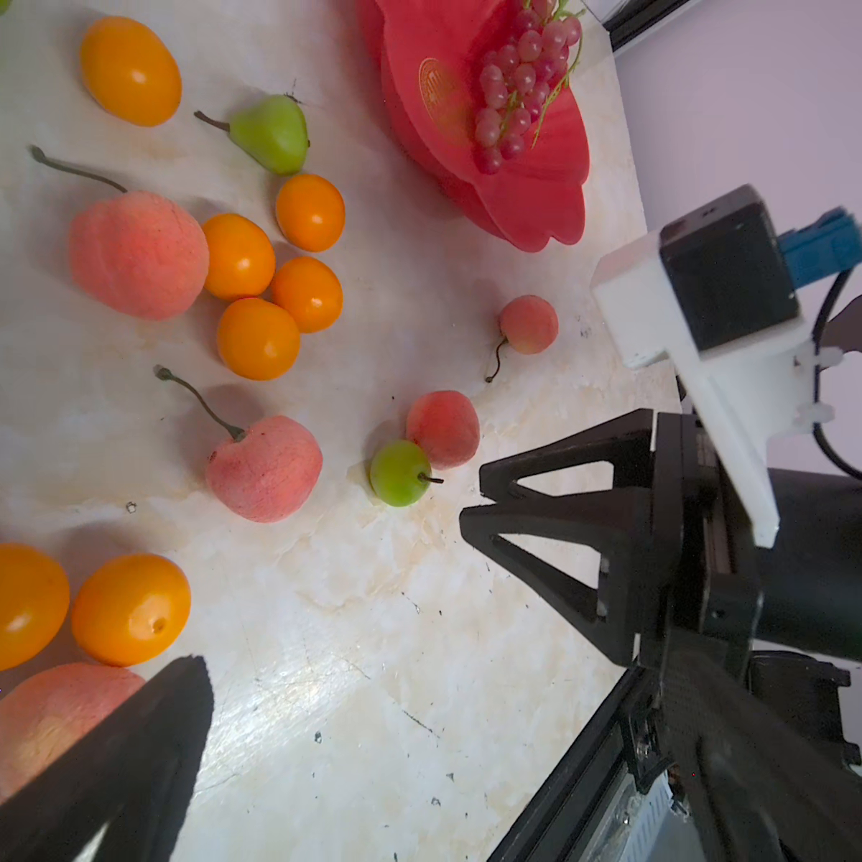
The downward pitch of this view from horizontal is 43 deg.
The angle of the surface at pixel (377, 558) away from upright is 90 deg.
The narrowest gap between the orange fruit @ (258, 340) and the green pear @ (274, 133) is 69mm.
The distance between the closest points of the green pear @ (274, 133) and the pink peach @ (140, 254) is 70mm.
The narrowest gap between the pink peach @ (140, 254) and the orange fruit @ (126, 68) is 41mm.
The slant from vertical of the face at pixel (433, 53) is 89 deg.
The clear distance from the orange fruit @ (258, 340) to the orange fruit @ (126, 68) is 67mm.
